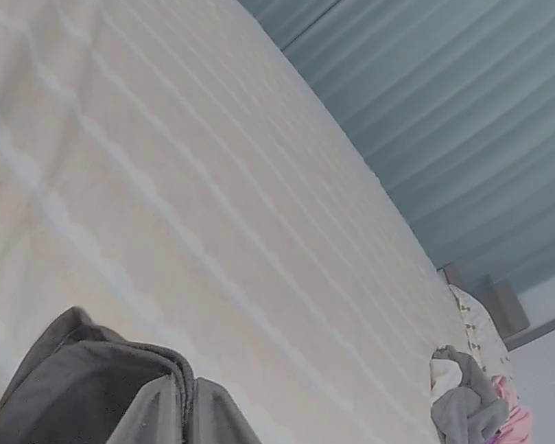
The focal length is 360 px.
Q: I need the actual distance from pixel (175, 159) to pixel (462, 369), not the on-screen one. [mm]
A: 712 millimetres
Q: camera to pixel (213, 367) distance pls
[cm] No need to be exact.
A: 23 centimetres
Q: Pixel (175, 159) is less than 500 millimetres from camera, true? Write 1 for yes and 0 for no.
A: 1
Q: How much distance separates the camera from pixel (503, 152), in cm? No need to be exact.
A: 152 centimetres
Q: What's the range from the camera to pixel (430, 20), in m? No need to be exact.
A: 1.32 metres
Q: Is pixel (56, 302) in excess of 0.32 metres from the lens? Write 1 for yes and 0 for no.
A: 0
